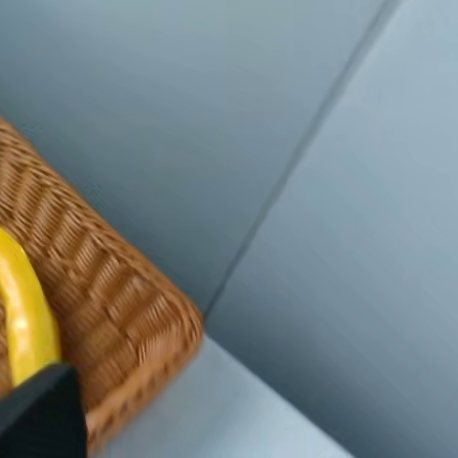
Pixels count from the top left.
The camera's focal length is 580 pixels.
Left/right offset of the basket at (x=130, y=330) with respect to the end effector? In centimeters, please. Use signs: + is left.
12.2
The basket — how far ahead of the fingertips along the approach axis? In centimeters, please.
31.4
